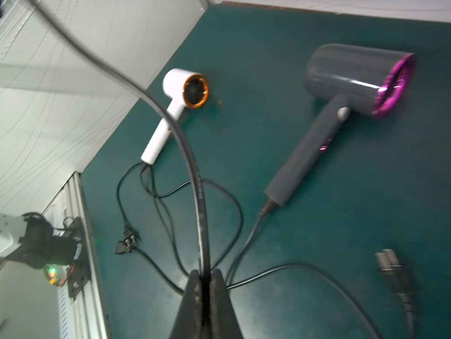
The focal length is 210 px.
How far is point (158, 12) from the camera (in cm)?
66.3
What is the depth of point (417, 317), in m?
0.21
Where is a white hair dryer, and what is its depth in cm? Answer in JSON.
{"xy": [183, 84], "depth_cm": 48.4}
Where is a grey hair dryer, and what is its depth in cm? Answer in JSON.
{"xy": [358, 77], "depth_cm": 27.9}
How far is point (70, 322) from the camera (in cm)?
47.1
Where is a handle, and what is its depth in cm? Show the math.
Position in the image: (287, 178)
Edges: (300, 142), (318, 155)
Size in pixels = √((318 − 300)² + (155 − 142)²) = 22 px
True size ≈ 3.1 cm
Depth = focal length × true size / size in pixels = 210 × 3.1 / 22 = 29.6 cm
